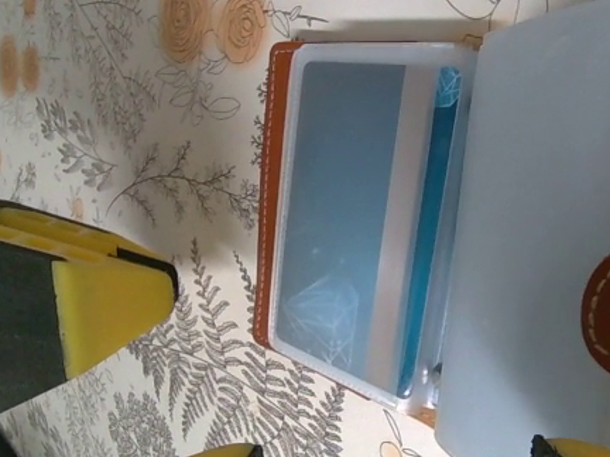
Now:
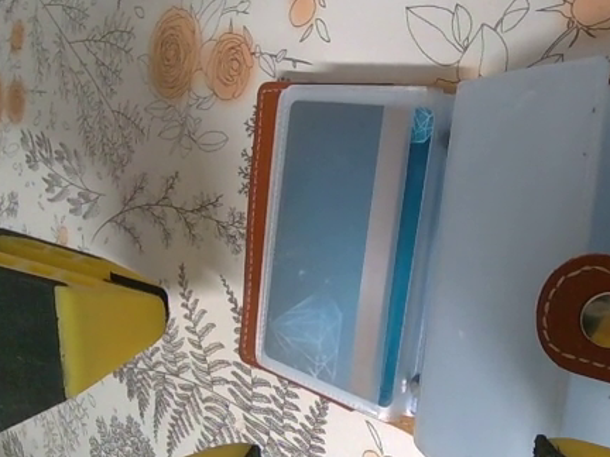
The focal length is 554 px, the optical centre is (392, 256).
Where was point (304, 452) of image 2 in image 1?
[319, 439]
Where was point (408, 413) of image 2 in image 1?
[429, 405]
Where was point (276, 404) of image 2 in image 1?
[290, 388]
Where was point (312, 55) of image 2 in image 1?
[329, 12]
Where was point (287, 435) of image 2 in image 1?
[302, 420]
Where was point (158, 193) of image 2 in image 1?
[170, 164]
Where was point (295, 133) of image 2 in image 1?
[309, 97]
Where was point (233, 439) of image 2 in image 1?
[247, 423]
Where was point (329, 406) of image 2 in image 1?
[345, 394]
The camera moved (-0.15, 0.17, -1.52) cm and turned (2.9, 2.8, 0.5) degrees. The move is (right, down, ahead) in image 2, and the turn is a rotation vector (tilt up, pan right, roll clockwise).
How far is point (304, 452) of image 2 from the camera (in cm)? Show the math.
Same point in image 1: (319, 439)
Lens distortion: small
Corrected for the turn = (319, 439) rotated by (-2.9, -2.8, -0.5) degrees = (291, 473)
Disparity in y = 473 - 452 = 21 px
Pixels from centre = 473 - 256 = 217 px
Depth = (focal length · move down - pixels from centre · move ahead) / disparity = (554 · 0.17 - 217 · (-1.52)) / 21 = (94.18 - (-329.84)) / 21 = 424.02 / 21 = 20.2 cm
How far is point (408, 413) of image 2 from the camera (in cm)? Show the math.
Same point in image 1: (429, 405)
Lens distortion: small
Corrected for the turn = (429, 405) rotated by (-2.9, -2.8, -0.5) degrees = (404, 435)
Disparity in y = 435 - 413 = 22 px
Pixels from centre = 435 - 256 = 179 px
Depth = (focal length · move down - pixels from centre · move ahead) / disparity = (554 · 0.17 - 179 · (-1.52)) / 22 = (94.18 - (-272.08)) / 22 = 366.26 / 22 = 16.6 cm
